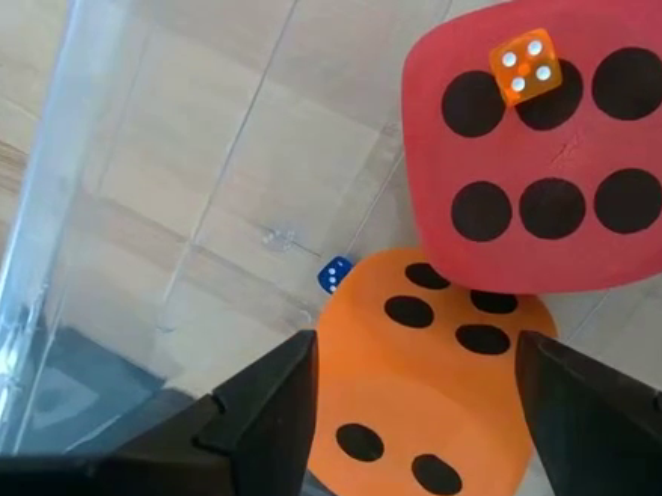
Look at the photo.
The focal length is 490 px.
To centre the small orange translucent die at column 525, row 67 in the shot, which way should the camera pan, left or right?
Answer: Right.
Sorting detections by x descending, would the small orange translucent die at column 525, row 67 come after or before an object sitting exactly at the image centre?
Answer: Before.
